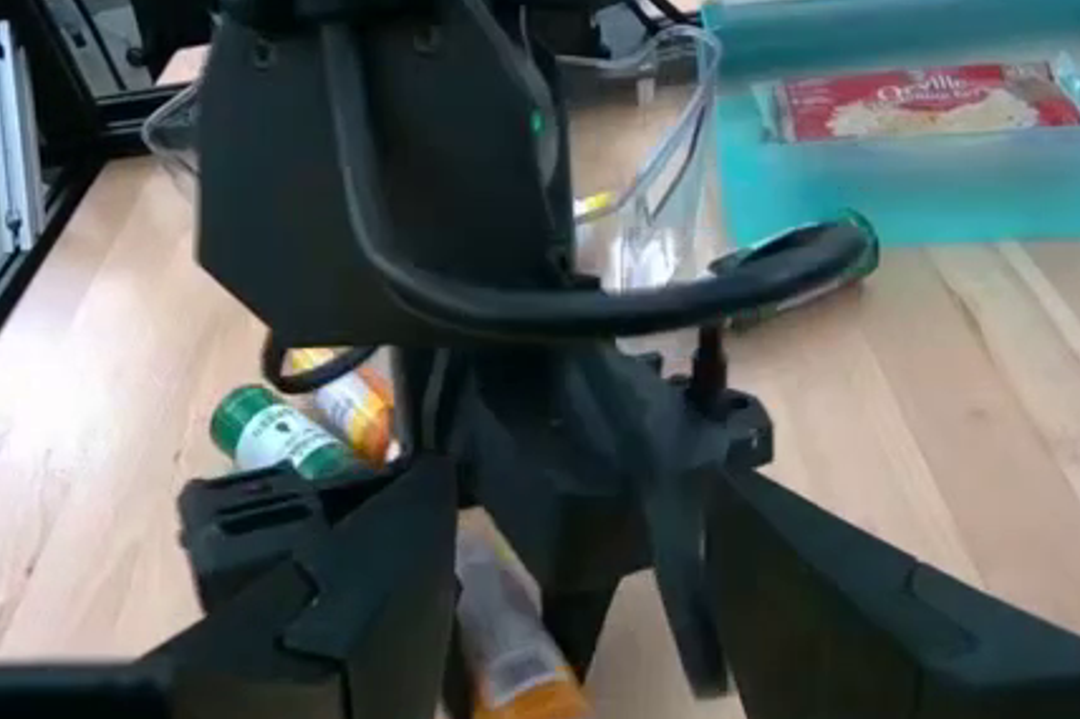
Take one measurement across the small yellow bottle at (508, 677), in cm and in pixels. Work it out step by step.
True size ≈ 3.0 cm
Edges: (475, 689), (563, 659)
Apparent size = √((563 − 475)² + (689 − 659)²) = 93 px
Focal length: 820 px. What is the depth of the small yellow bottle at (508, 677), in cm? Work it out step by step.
Depth = focal length × true size / apparent size = 820 × 3.0 / 93 = 26.5 cm
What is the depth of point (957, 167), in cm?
38.5
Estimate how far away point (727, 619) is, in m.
0.10
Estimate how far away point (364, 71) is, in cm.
13.9
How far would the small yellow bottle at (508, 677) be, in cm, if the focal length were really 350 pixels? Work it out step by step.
Depth = focal length × true size / apparent size = 350 × 3.0 / 93 = 11.3 cm
